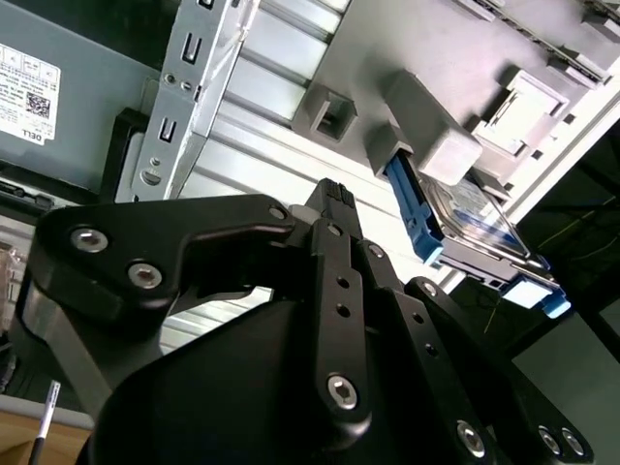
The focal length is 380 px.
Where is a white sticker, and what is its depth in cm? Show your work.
Location: (29, 79)
Endpoints: (30, 56), (30, 140)
Apparent size = 140 - 56 = 84 px
Physical size ≈ 4.1 cm
Distance = focal length · physical size / apparent size = 380 · 4.1 / 84 = 18.5 cm
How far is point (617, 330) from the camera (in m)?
1.414
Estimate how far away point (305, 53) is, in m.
0.314
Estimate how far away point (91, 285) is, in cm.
6.6
